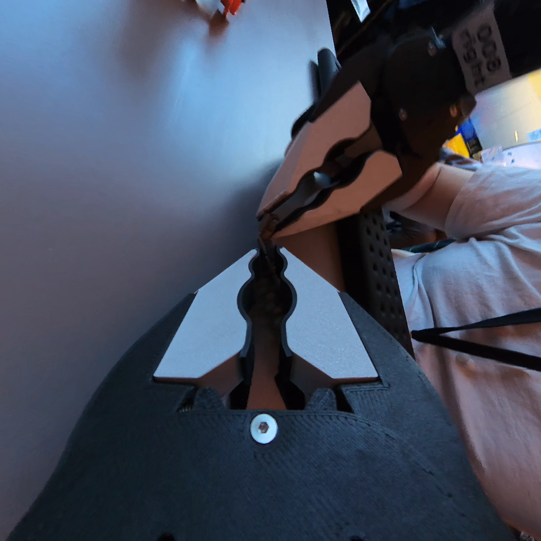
- Give me the depth of pixel x=515, y=114.
- Roughly 384.5 centimetres from the viewpoint.
- Looking at this photo, is pixel x=369, y=191 farther from the camera than pixel x=528, y=155? Return a boolean.
- false
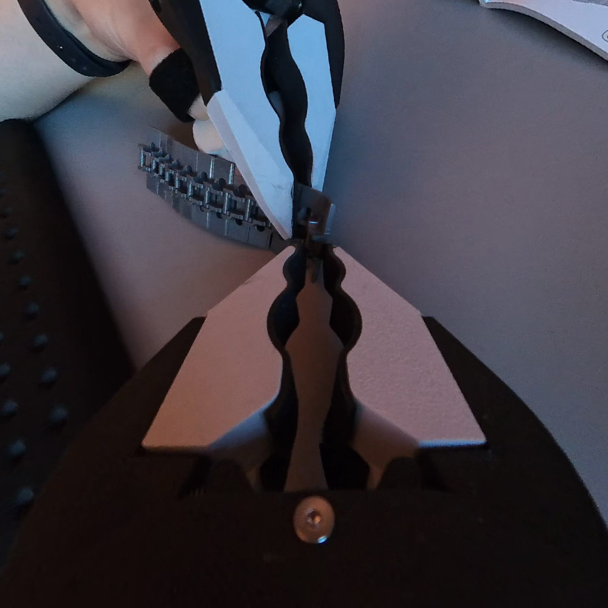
- Give me the depth of pixel x=585, y=228.
- Roughly 13.3 centimetres from the viewpoint.
- Looking at this photo, is pixel x=86, y=37 farther from the camera than pixel x=476, y=93? Return a boolean.
- true
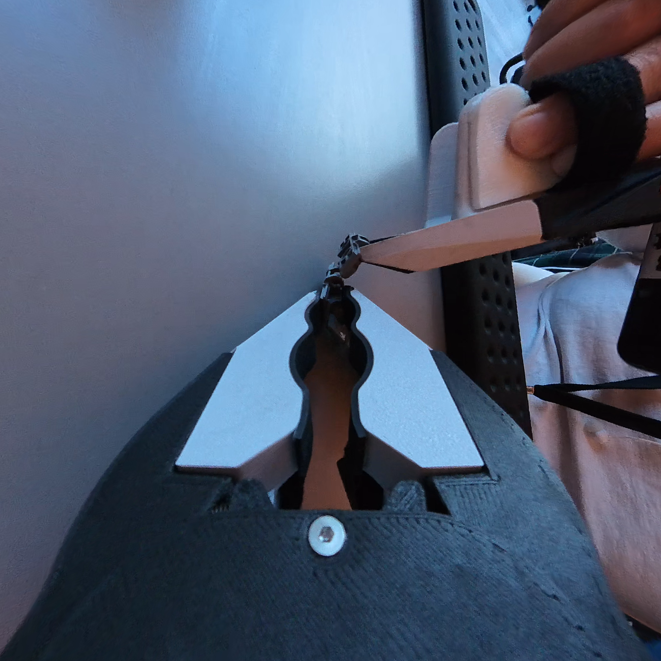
- Give me the depth of pixel x=448, y=485.
- Roughly 6.1 centimetres from the viewpoint.
- Looking at this photo, is pixel x=46, y=43 farther from the camera than pixel x=348, y=498? Return a boolean.
- false
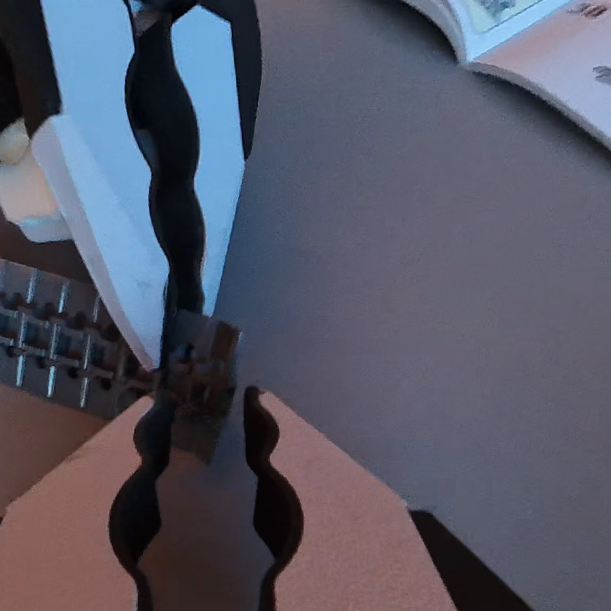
- Give me the depth of pixel x=41, y=555.
- Roughly 7.5 centimetres from the viewpoint.
- Looking at this photo, is pixel x=410, y=277 farther from the camera than pixel x=68, y=78? Return a boolean.
- true
